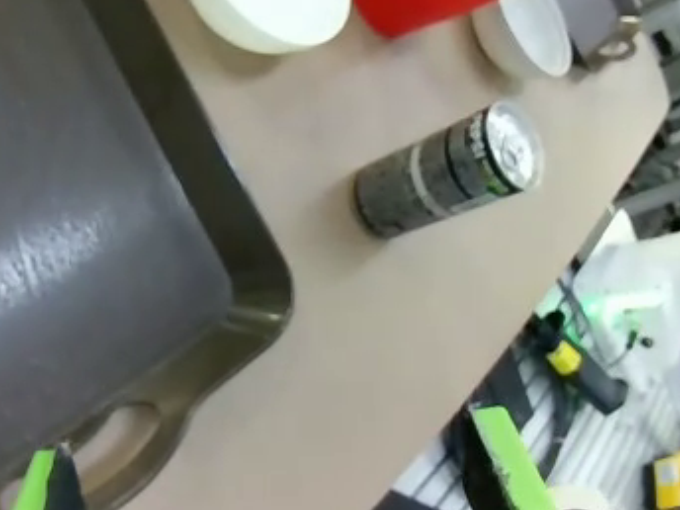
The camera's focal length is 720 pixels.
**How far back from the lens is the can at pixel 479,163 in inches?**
14.6

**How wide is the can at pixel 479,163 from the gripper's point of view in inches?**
1.9

